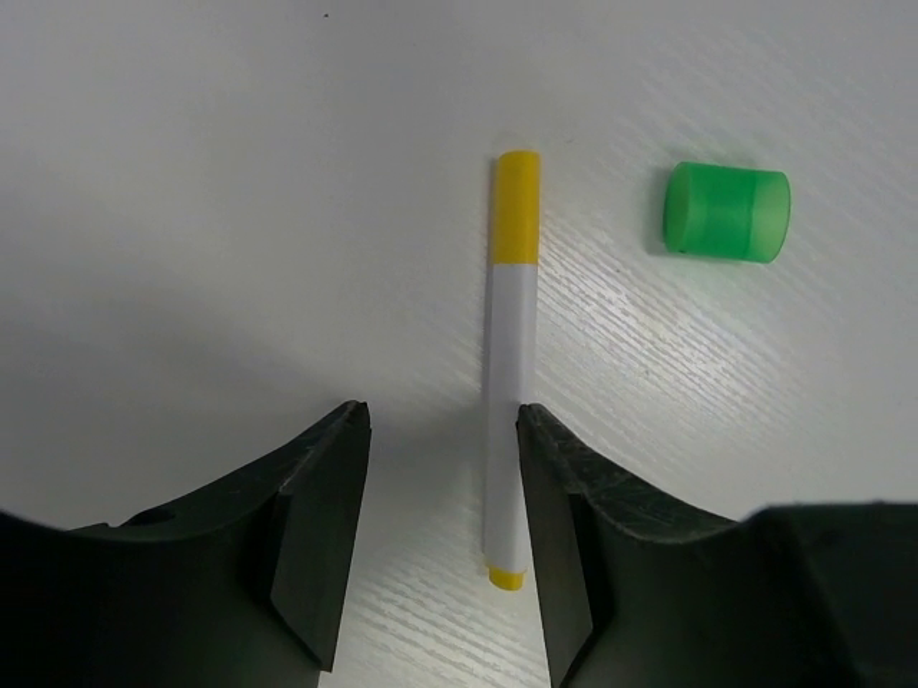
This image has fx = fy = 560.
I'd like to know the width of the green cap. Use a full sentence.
The true width of the green cap is 1.3 in.
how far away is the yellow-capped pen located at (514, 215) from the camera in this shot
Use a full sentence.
The depth at the yellow-capped pen located at (514, 215) is 6.1 in.
